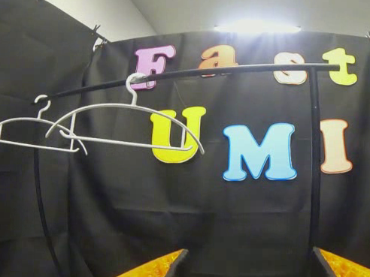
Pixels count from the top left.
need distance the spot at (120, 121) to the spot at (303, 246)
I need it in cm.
121.0cm
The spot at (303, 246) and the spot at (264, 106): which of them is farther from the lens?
The spot at (264, 106)
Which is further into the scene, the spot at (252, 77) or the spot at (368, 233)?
The spot at (252, 77)
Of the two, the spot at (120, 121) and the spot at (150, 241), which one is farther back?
The spot at (120, 121)
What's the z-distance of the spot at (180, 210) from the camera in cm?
111.1cm
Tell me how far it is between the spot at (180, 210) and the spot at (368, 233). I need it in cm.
92.2cm
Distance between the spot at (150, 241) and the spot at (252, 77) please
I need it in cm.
108.9cm
